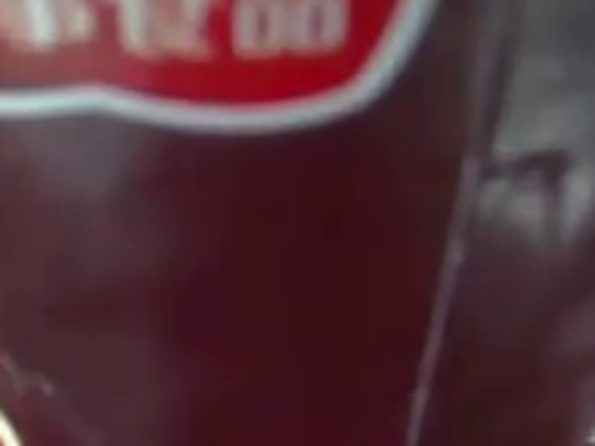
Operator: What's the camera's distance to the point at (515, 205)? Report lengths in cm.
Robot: Maybe 4.2cm.
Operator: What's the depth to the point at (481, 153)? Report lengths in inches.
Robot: Looks like 1.6in.
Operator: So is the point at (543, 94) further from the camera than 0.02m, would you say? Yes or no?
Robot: Yes
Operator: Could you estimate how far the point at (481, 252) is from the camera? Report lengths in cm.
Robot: It's roughly 4.3cm from the lens.
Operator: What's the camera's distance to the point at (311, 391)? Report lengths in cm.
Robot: Roughly 4.8cm from the viewpoint.
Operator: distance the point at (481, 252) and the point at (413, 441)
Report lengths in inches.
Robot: The distance is about 0.5in.
